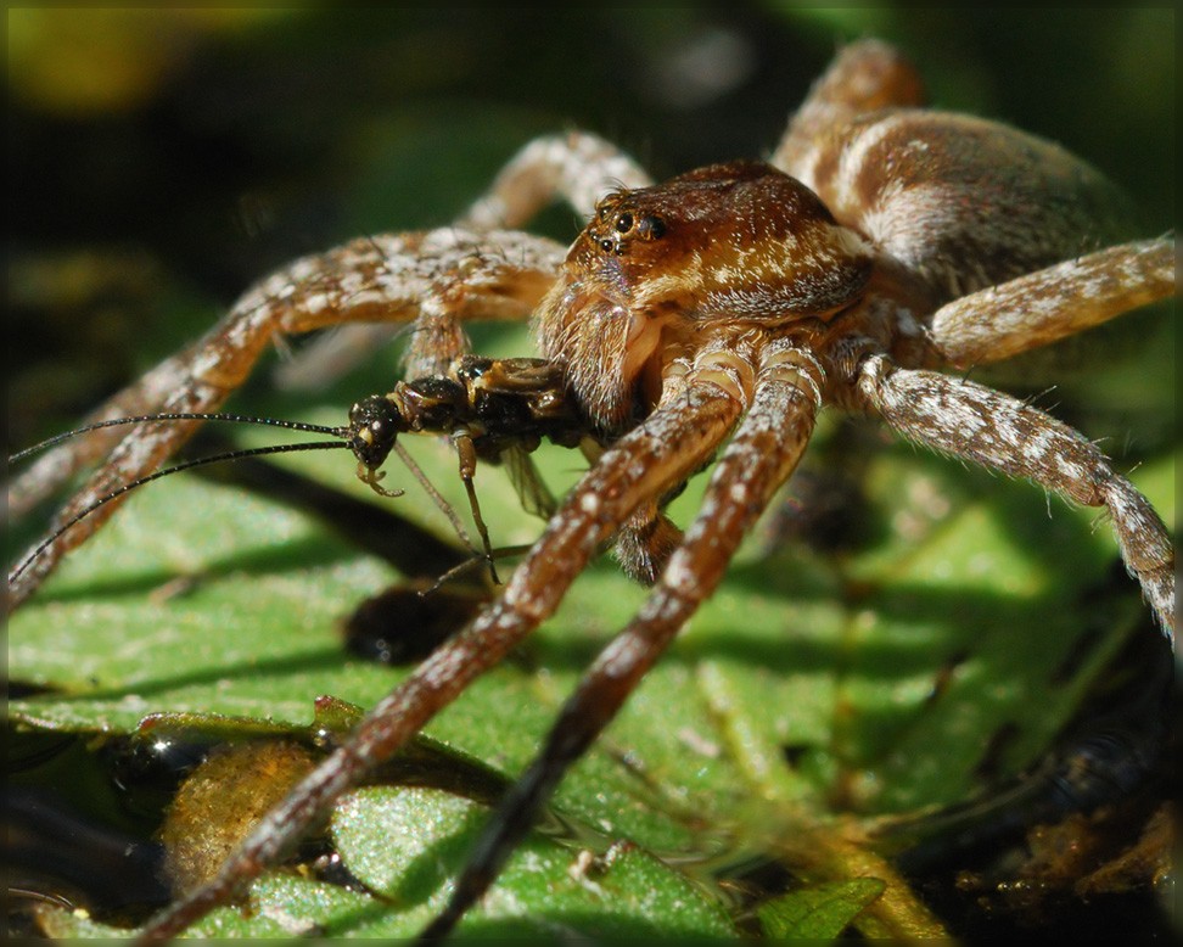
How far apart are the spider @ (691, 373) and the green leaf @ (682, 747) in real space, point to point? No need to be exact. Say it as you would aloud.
one centimetre
